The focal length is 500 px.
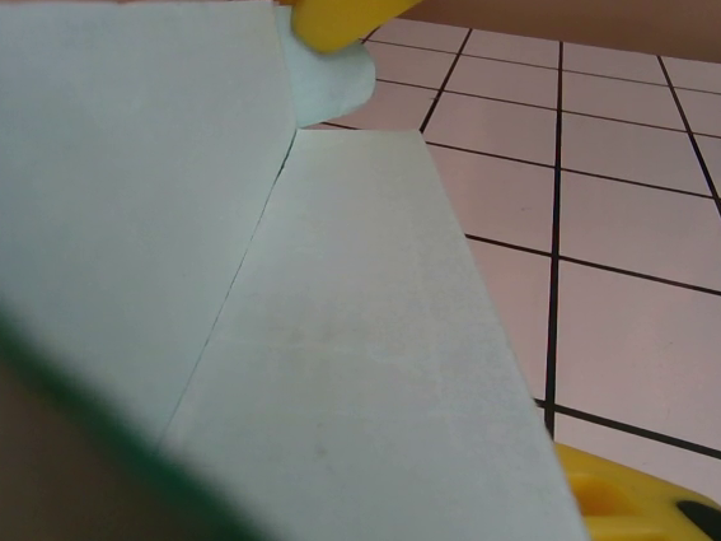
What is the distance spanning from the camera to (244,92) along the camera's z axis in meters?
0.106

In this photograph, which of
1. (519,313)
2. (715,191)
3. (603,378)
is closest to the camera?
(603,378)

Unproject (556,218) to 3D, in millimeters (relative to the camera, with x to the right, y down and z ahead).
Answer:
(118, -31, 305)

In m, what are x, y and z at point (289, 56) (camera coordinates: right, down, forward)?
(-0.022, -0.065, 0.151)

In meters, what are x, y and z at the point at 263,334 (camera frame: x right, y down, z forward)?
(-0.013, 0.008, 0.066)

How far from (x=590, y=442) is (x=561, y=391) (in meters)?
0.023

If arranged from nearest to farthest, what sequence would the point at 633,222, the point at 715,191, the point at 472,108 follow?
the point at 633,222 < the point at 715,191 < the point at 472,108

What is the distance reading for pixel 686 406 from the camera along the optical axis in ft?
0.691

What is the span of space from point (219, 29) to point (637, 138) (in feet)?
1.262

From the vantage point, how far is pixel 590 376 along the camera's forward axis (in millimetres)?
219

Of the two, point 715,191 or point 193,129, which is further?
point 715,191

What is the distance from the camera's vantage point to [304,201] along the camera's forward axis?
0.106m

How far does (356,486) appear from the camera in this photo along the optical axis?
0.045 meters

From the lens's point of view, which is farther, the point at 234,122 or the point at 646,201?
the point at 646,201

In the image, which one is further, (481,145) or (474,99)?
(474,99)

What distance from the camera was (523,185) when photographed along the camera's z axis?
332 millimetres

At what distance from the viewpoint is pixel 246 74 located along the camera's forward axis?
4.24 inches

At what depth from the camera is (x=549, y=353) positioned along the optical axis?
0.228m

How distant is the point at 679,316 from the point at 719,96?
12.85 inches

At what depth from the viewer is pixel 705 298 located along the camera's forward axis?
0.852ft

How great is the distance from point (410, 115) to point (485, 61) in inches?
6.05

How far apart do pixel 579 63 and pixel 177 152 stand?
1.772 feet
